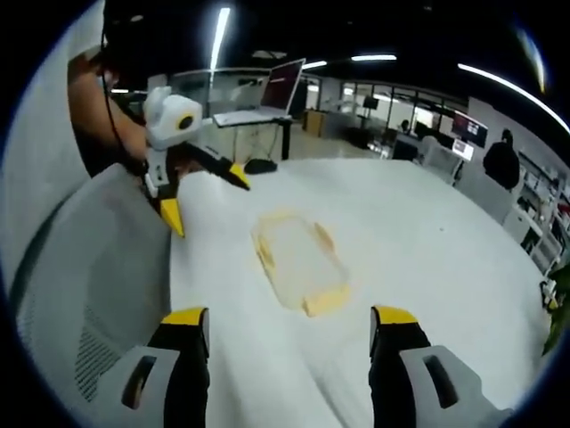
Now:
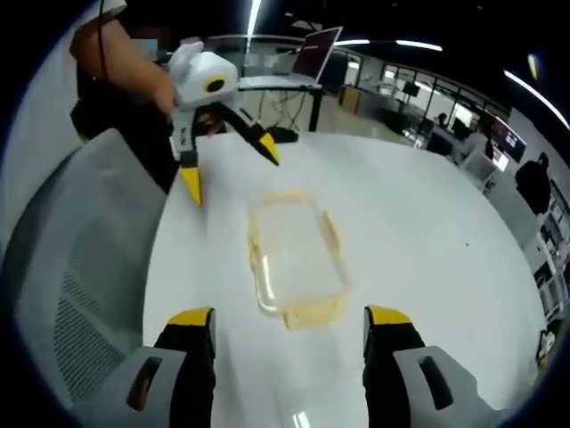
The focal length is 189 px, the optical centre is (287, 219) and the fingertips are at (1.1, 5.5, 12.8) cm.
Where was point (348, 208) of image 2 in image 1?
[333, 218]
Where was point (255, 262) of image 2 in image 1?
[269, 268]
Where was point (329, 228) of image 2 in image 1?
[321, 235]
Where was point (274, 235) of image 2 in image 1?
[278, 246]
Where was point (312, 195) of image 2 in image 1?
[301, 213]
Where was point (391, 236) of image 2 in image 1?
[374, 235]
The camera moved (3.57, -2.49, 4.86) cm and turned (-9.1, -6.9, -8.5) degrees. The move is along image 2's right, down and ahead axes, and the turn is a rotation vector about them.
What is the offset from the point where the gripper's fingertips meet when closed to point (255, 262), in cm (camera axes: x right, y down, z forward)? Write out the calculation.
In image 1: (269, 268)
Lens distortion: small
Without the rotation = (269, 268) rotated by (9.1, 6.9, 8.5) degrees = (287, 235)
Disparity in x = 287 - 255 = 32 px
Pixels from centre = 287 - 287 = 0 px
Depth = (focal length * move right - pixels from centre * move ahead) / disparity = (189 * 3.57 - 0 * 4.86) / 32 = (674.73 - 0) / 32 = 674.73 / 32 = 21.1 cm
Right of the camera: about -3.7 cm
Down from the camera: about 4.9 cm
Offset = (right, down, depth) - fingertips = (-3.7, 4.9, 21.1) - (1.1, 5.5, 12.8) = (-4.8, -0.6, 8.3) cm
Between the fingers? no
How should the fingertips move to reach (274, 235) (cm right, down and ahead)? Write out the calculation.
In image 1: (278, 246)
Lens distortion: small
Without the rotation = (278, 246) rotated by (9.1, 6.9, 8.5) degrees = (299, 216)
Disparity in x = 299 - 274 = 25 px
Pixels from centre = 299 - 287 = 12 px
Depth = (focal length * move right - pixels from centre * move ahead) / disparity = (189 * 3.57 - 12 * 4.86) / 25 = (674.73 - 58.32) / 25 = 616.41 / 25 = 24.7 cm
Right of the camera = (x - centre x) * depth / focal length = (274 - 287) * 24.7 / 189 = -1.7 cm
Down from the camera = (y - centre y) * depth / focal length = (235 - 219) * 24.7 / 189 = 2.1 cm
Offset = (right, down, depth) - fingertips = (-1.7, 2.1, 24.7) - (1.1, 5.5, 12.8) = (-2.8, -3.4, 11.9) cm
Between the fingers? no
